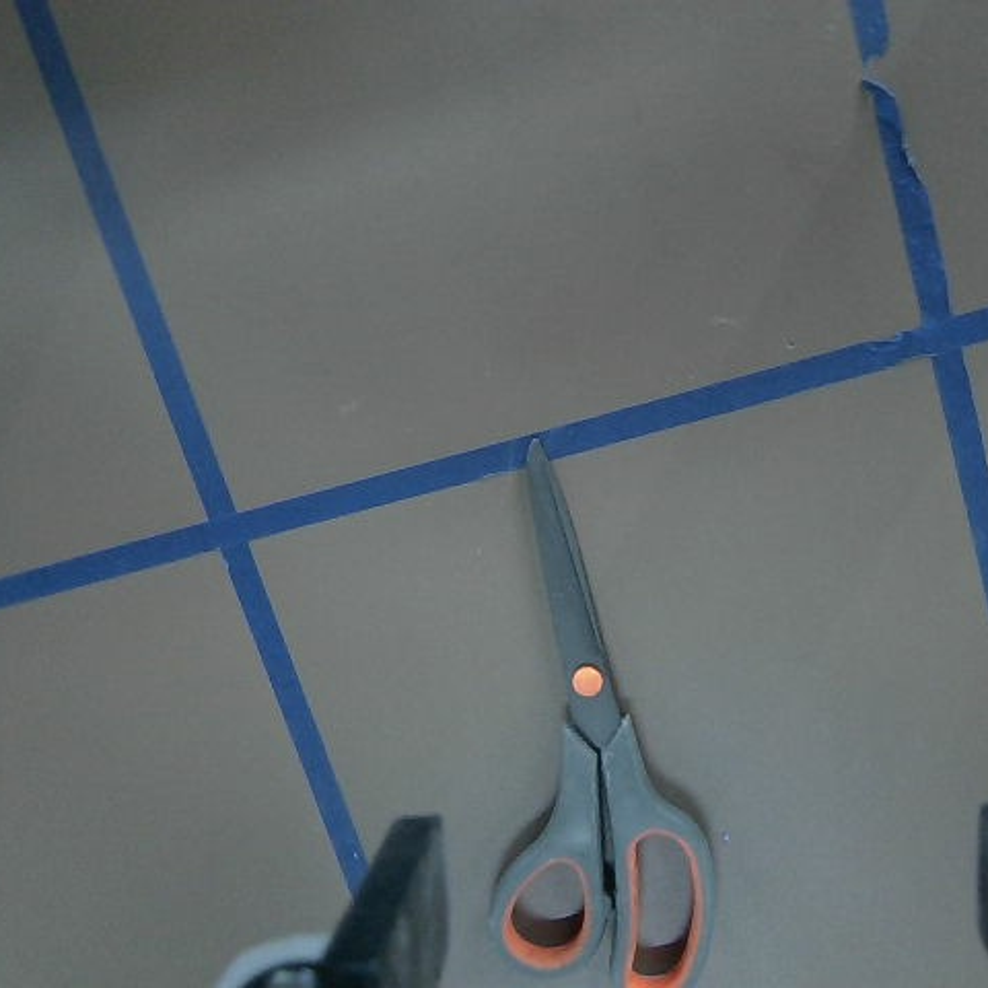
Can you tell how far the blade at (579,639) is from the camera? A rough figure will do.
31cm

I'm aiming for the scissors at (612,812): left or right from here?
Left

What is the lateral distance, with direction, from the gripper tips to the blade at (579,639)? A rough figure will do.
3cm to the left

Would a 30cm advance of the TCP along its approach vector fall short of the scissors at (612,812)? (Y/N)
N

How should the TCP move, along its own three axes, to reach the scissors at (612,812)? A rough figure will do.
2cm to the left; 6cm down; 15cm forward

